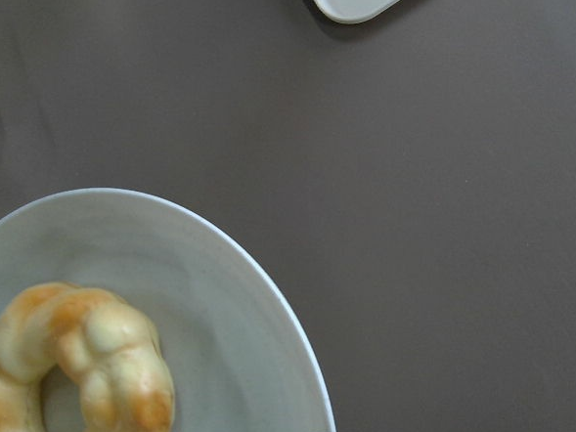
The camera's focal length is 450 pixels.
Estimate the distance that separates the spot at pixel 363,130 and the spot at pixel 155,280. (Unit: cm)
approx 21.4 cm
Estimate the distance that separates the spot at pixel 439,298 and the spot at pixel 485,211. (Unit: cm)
approx 6.9 cm
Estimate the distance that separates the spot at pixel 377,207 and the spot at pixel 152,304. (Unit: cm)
approx 19.4 cm
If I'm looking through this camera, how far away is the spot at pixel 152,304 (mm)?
201 mm or so.
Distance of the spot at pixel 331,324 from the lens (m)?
About 0.338 m.
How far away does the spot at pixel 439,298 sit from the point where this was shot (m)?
It's about 0.317 m away.
